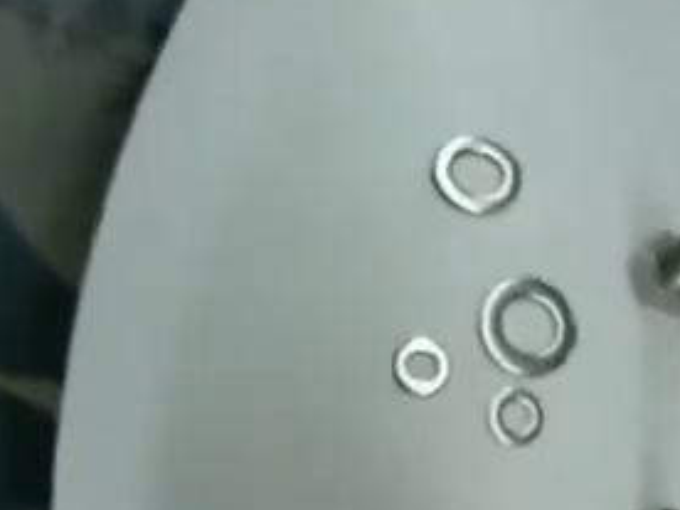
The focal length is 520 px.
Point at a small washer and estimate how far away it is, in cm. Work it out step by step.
Position in the image: (466, 146)
Edge pixels: (436, 156), (513, 195)
Span in the image = √((513 − 436)² + (195 − 156)²) = 86 px
Physical span ≈ 3.4 cm
Distance from the camera = focal length × physical span ÷ span in the image = 520 × 3.4 ÷ 86 = 20.6 cm
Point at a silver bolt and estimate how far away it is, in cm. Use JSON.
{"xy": [676, 269], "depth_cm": 16.6}
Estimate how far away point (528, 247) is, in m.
0.189
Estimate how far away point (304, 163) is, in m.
0.196
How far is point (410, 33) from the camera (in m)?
0.220
